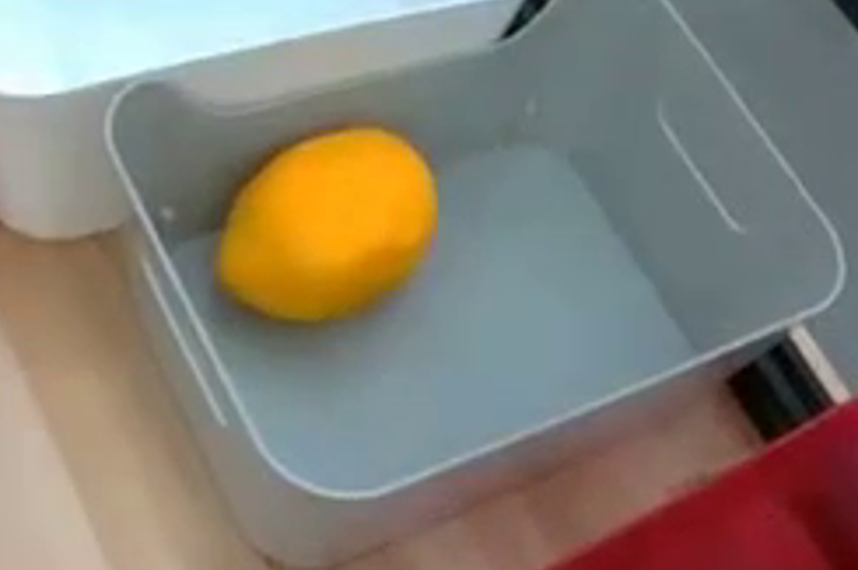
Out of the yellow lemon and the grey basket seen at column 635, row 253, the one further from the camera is the grey basket.
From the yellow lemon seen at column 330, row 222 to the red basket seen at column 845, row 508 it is 19.0 centimetres.
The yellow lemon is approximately 7.3 centimetres in width.
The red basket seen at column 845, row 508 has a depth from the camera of 37.2 centimetres.
